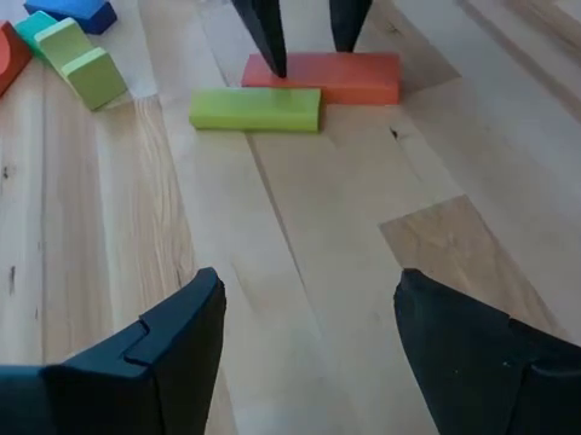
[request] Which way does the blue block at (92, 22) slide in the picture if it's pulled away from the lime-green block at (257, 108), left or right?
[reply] Left
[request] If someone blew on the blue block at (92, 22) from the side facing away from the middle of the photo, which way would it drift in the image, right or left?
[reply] Right
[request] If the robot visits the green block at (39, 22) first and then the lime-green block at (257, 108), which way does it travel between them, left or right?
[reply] Right
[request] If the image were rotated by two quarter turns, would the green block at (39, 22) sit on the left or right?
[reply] Right
